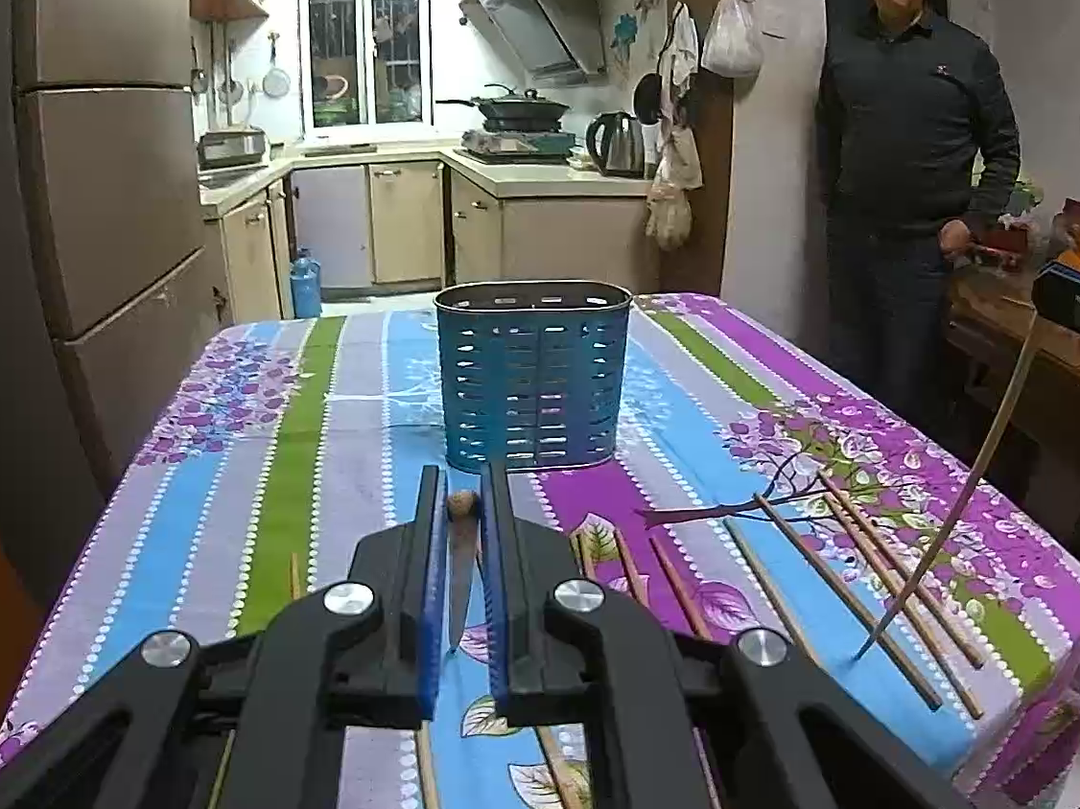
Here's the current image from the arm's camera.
Query: Which of the wooden chopstick at [826, 572] or the dark shirt at [911, 105] is the shorter distance from the camera?
[A] the wooden chopstick [B] the dark shirt
Result: A
Query: The blue perforated utensil holder at [533, 356]: how wide?
[A] 8.1 centimeters [B] 14.4 centimeters
Result: B
Query: Using depth, how far is the blue perforated utensil holder at [533, 356] from the wooden chopstick at [826, 572]?
[A] 27.1 centimeters [B] 9.7 centimeters [C] 16.2 centimeters [D] 45.5 centimeters
Result: A
Query: In the actual world, the dark shirt at [911, 105] is how far from the fridge at [32, 364]?
[A] 36.4 centimeters [B] 61.5 centimeters [C] 104.1 centimeters [D] 176.0 centimeters
Result: D
